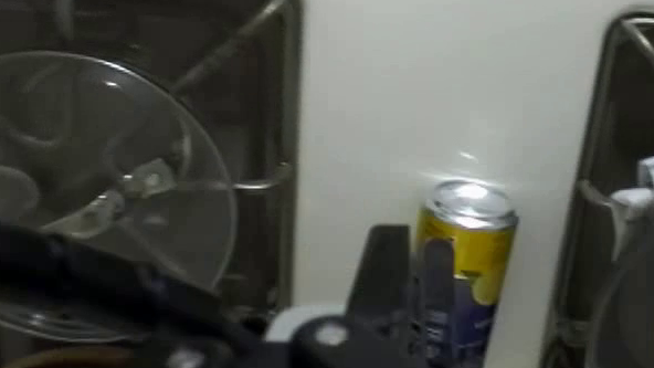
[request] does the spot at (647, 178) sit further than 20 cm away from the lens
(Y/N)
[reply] Y
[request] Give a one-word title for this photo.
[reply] Stovetop
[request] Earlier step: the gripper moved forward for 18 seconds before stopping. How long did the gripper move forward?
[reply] It moved forward for 18 seconds.
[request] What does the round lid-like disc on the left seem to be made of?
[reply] It seems to be made of clear glass.
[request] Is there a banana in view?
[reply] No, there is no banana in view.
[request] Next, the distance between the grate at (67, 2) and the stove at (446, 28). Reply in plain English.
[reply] As the crow flies, the grate at (67, 2) to the stove at (446, 28) is 18.8 cm.
